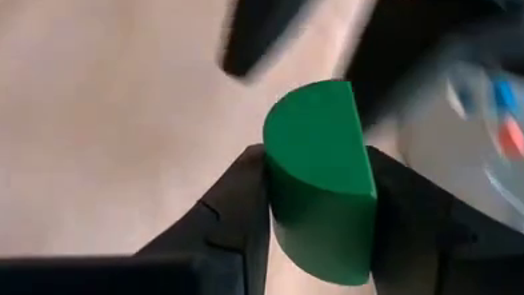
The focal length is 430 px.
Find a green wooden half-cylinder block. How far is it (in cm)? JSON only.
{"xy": [318, 164], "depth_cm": 8.6}
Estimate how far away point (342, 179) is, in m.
0.083
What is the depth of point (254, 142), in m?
0.264
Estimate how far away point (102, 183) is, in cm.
19.4
